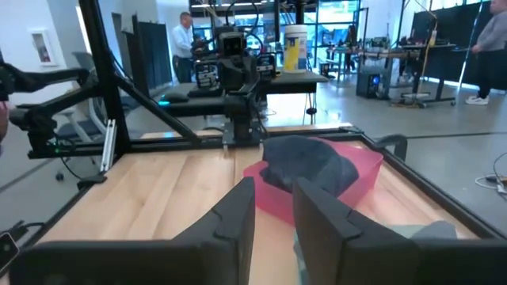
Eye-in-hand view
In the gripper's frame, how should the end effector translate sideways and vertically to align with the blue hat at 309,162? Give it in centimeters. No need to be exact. Right 10 cm / down 16 cm.
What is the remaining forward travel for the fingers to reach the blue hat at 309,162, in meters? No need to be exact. ~0.36 m.
